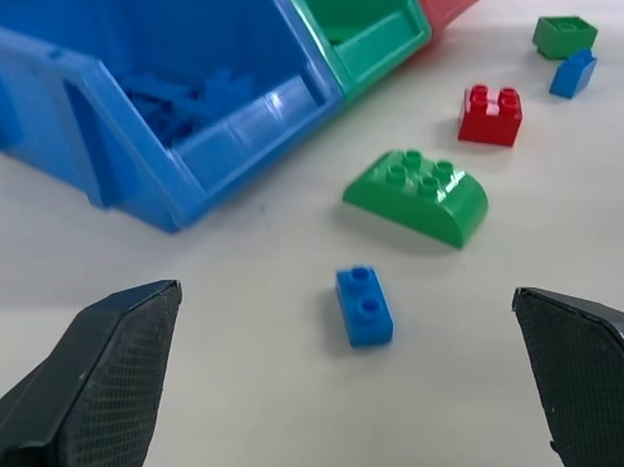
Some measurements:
1. If a point cloud filter discards everything nearer than a cutoff distance, which of the small blue block located at (367, 316) or the square green block located at (561, 35) could survive while the other is cut?
a. the small blue block b. the square green block
b
2. Suppose the arm on whichever side of the frame is closer handles the square green block located at (561, 35). Is that the right-side arm?
a. yes b. no
a
3. Which of the small blue block located at (367, 316) or the square green block located at (561, 35) could the wrist camera touch with a shorter straight move?
a. the square green block b. the small blue block
b
4. After rotating the image 360 degrees, does the square green block located at (561, 35) appear to the left of the small blue block located at (367, 316)?
a. no b. yes
a
